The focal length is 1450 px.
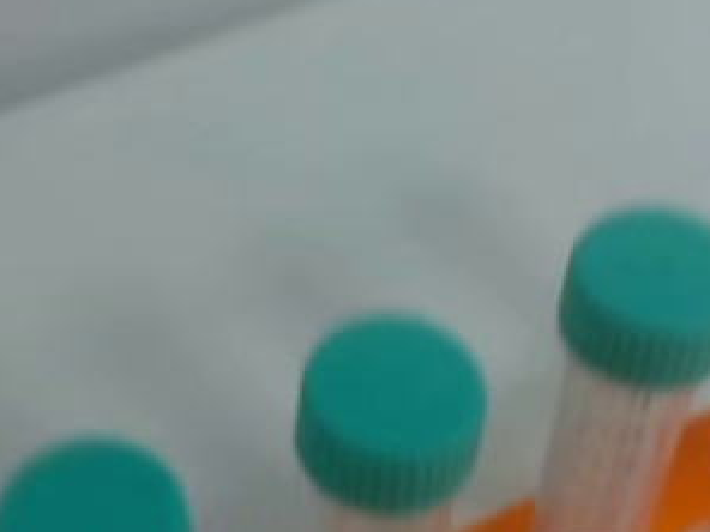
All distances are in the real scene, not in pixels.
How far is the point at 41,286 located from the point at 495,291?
0.369ft

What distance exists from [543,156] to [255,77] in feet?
0.287

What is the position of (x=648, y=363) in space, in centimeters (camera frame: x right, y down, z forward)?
(3.7, 1.2, 18.8)

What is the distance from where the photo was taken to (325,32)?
44.7 centimetres

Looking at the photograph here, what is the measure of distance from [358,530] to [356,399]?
0.020 metres

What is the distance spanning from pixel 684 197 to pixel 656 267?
0.217 meters

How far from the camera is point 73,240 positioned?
1.215 ft

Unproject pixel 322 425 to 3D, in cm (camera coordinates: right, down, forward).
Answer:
(-0.4, 1.9, 17.1)

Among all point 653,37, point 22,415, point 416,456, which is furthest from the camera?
point 653,37

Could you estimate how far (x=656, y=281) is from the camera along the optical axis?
18.9cm

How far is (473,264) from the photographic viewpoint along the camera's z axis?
14.63 inches

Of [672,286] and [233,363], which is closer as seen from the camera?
[672,286]

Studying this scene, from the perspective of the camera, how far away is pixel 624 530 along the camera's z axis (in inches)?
8.90

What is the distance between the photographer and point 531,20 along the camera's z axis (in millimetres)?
455

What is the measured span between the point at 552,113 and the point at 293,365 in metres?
0.126

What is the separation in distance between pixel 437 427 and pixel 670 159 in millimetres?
259

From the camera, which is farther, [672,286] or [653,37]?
[653,37]

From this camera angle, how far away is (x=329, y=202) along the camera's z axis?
0.387 metres

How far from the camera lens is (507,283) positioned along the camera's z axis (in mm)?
367

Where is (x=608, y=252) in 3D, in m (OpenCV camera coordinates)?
(0.033, -0.002, 0.192)

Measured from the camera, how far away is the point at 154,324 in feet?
1.146

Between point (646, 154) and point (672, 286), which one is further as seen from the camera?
point (646, 154)

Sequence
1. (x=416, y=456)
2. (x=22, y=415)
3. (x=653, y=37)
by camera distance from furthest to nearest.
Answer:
1. (x=653, y=37)
2. (x=22, y=415)
3. (x=416, y=456)
